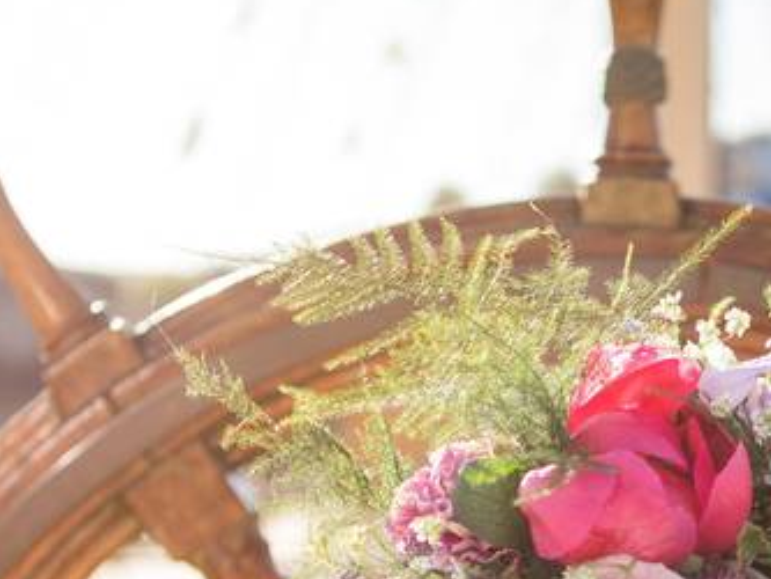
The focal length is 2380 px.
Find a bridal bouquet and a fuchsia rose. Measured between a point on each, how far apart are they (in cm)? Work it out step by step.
Bridal bouquet: at (612, 540), depth ≈ 83.2 cm
Fuchsia rose: at (640, 466), depth ≈ 82.9 cm
Difference across the image ≈ 2.7 cm
Depth difference = 83.2 − 82.9 = 0.3 cm
Distance = √(difference across the image² + depth difference²) = √(2.7² + 0.3²) = 2.7 cm
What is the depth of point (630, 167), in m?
1.013
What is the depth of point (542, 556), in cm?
85.7
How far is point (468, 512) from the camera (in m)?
0.850
